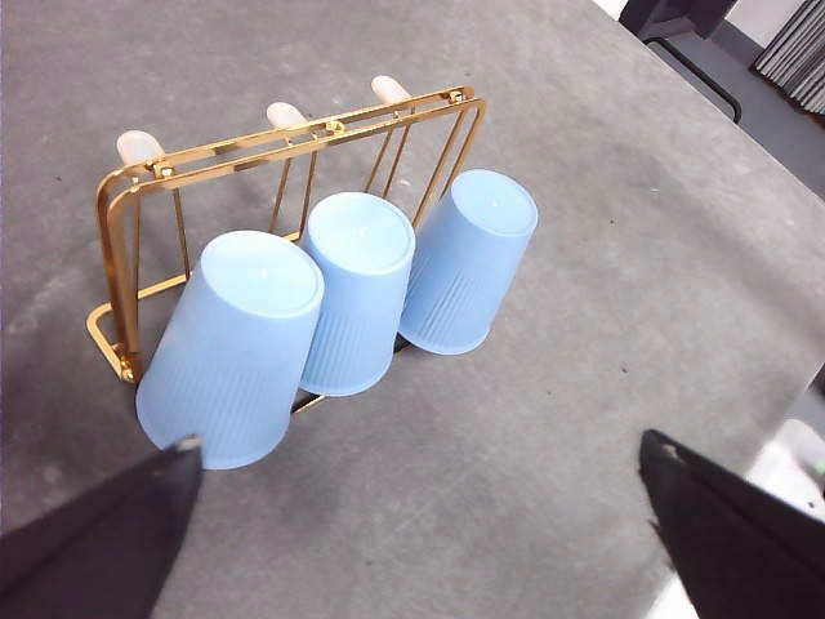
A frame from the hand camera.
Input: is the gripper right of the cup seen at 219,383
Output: Yes.
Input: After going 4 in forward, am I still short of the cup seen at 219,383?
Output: Yes.
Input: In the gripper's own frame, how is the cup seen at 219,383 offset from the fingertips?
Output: Left by 3.7 in / down by 2.2 in / forward by 5.4 in.
